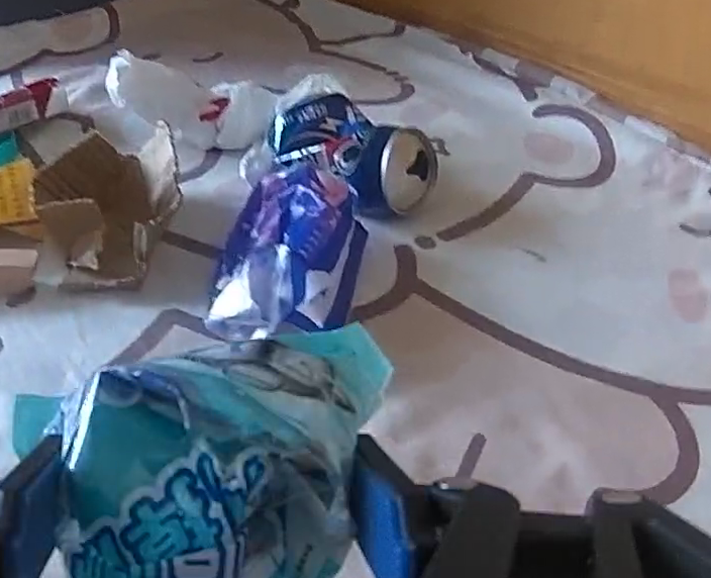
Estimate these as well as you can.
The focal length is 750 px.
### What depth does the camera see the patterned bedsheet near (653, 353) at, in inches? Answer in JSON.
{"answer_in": 15.1}

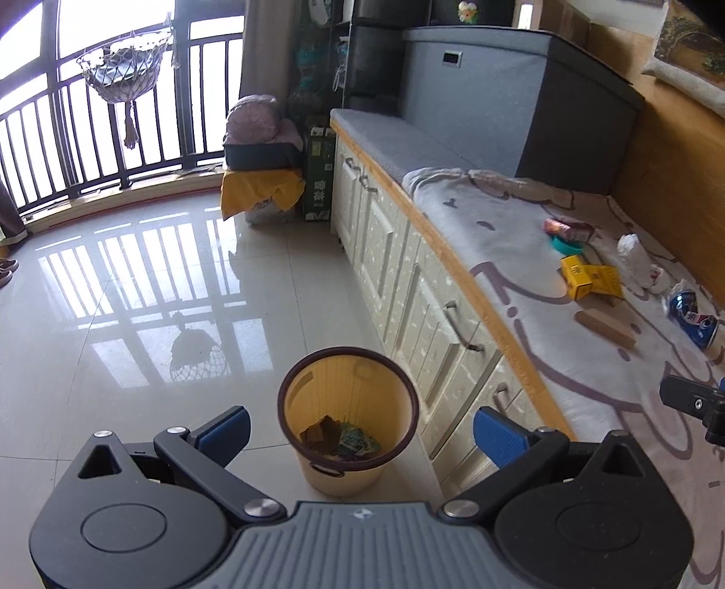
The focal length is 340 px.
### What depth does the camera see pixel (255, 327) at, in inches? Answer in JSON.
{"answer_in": 39.9}

